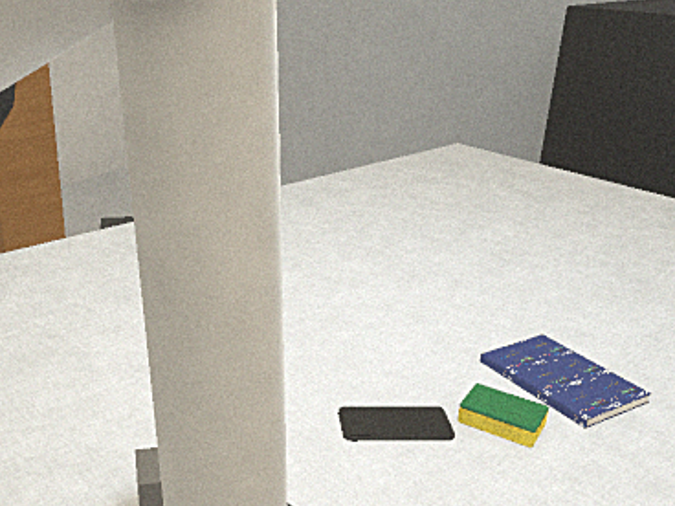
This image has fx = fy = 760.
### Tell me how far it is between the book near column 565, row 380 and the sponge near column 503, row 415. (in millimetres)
around 164 millimeters

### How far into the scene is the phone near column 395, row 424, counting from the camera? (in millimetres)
around 987 millimeters

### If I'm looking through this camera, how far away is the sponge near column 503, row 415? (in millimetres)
around 987 millimeters

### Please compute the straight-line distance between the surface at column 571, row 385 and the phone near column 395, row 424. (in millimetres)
around 273 millimeters

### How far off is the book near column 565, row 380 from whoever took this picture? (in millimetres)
around 1107 millimeters

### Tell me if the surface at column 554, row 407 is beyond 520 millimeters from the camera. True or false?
true

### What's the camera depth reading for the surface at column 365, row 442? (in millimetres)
around 959 millimeters

